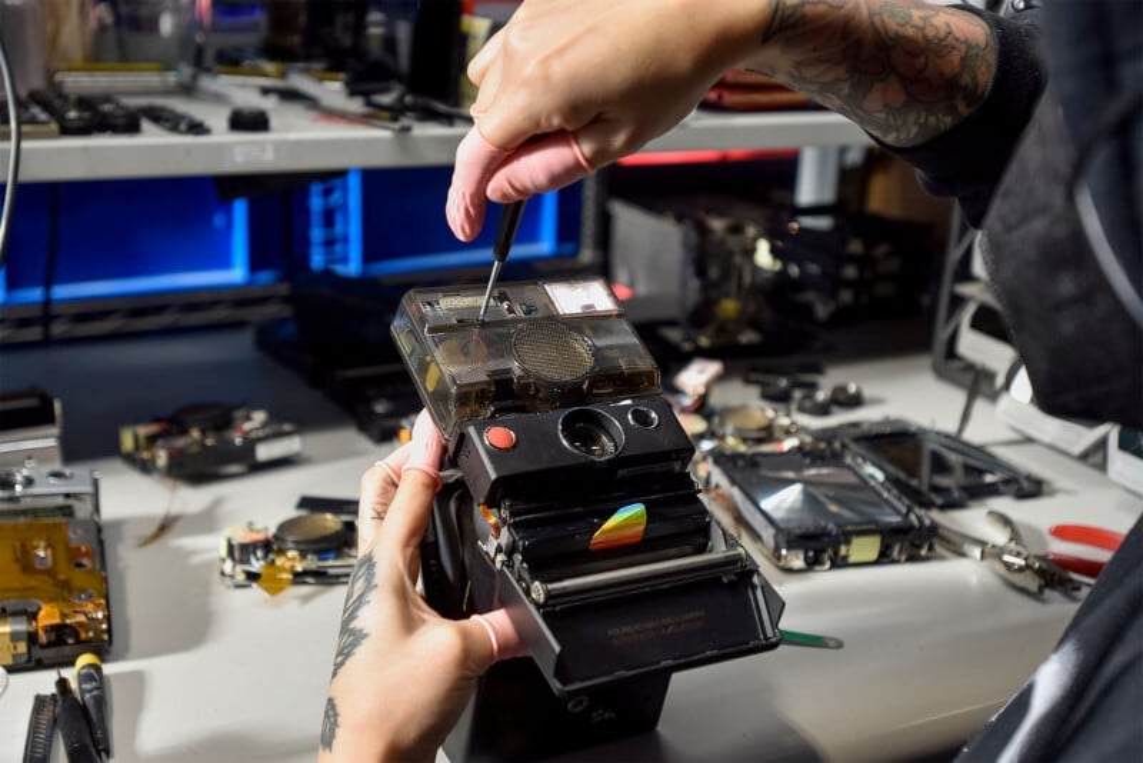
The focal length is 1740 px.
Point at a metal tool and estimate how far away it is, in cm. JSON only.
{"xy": [1009, 557], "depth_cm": 88.2}
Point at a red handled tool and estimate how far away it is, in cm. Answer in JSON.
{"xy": [1087, 540], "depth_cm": 92.3}
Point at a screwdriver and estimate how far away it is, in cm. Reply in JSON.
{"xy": [502, 249], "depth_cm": 73.1}
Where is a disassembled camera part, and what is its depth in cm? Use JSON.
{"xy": [519, 350], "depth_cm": 73.4}
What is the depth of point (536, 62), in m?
0.631
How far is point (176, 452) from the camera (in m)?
0.953
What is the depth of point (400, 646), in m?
0.666
